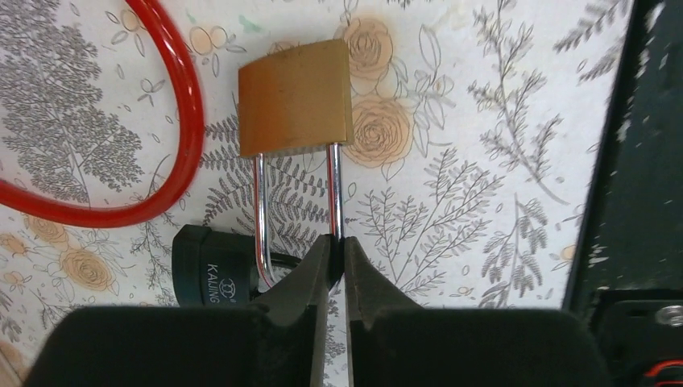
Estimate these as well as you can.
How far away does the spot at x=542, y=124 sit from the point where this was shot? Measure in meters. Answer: About 0.172 m from the camera.
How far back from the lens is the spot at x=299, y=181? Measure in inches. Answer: 8.0 in or so.
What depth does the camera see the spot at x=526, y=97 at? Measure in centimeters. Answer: Roughly 16.7 cm from the viewpoint.
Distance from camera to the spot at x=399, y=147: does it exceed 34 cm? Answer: No.
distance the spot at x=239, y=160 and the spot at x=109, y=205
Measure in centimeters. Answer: roughly 10.1 cm
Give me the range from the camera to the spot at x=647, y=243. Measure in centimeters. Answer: It's about 19.4 cm away.
